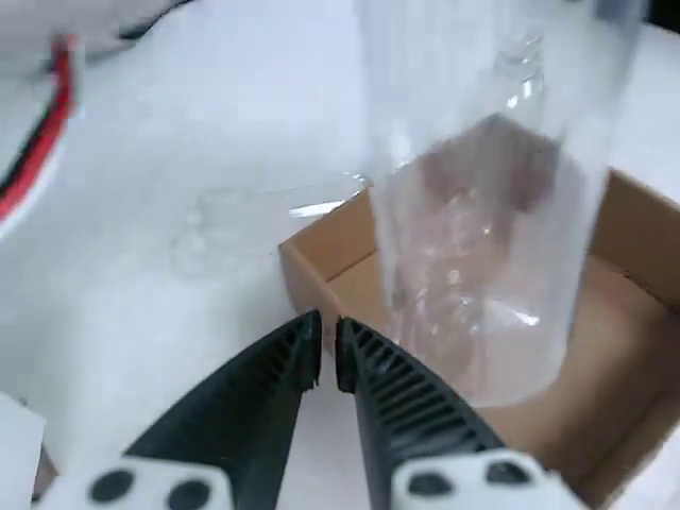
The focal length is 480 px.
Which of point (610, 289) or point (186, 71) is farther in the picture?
point (186, 71)

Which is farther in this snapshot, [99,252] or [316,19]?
[316,19]

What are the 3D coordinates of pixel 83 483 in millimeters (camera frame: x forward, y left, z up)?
(73, 38, -35)

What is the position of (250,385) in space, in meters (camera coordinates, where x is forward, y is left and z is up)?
(0.103, 0.018, -0.028)

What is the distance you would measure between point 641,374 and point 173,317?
283 millimetres

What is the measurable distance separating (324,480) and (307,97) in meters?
0.334

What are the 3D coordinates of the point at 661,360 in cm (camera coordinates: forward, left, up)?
(27.7, -18.7, -6.2)

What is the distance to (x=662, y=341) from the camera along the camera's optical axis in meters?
0.284

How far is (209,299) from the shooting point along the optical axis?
0.325 meters

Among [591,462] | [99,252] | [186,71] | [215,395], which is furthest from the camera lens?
[186,71]

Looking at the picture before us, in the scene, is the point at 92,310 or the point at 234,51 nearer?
the point at 92,310

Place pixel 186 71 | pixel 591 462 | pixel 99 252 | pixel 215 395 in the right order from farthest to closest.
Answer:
pixel 186 71 → pixel 99 252 → pixel 591 462 → pixel 215 395

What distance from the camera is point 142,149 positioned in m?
0.419

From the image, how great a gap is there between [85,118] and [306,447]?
0.365 m

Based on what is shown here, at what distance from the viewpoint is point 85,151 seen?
0.420 m

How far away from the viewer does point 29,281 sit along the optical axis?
1.115ft

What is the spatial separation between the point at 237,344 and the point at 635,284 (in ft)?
0.836

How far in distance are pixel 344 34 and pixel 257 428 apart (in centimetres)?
50.2

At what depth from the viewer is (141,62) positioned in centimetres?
50.1

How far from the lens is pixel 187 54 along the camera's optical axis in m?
0.506

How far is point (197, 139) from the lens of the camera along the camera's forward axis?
16.69 inches

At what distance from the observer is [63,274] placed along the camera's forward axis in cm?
34.2

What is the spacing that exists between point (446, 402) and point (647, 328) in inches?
10.02
